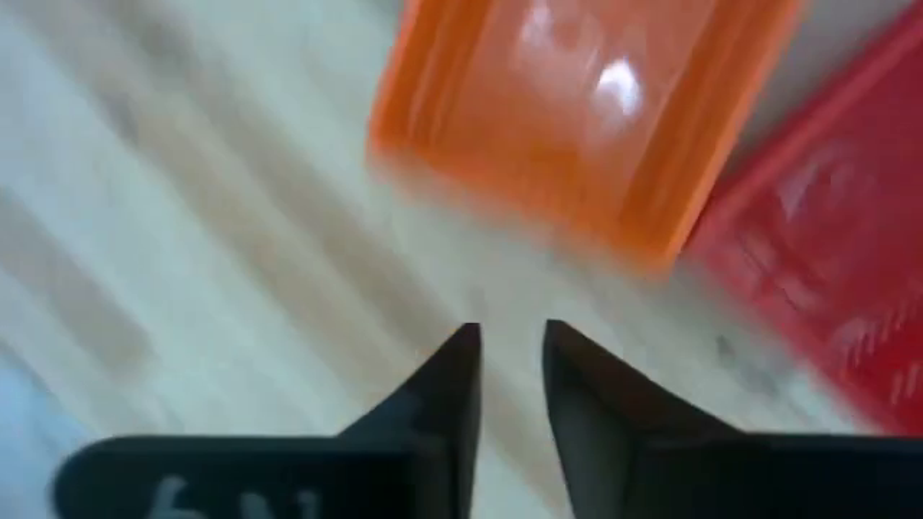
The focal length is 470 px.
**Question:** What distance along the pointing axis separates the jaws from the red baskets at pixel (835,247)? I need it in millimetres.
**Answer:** 139 millimetres.

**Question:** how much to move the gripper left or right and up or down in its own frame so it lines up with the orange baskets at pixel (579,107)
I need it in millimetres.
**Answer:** Right: 47 millimetres, then up: 45 millimetres.

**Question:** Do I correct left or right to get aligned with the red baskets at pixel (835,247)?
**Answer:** Right.

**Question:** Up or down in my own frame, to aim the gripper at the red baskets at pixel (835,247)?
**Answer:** Down.

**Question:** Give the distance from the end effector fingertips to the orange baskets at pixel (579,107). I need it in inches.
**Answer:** 7.1 inches.

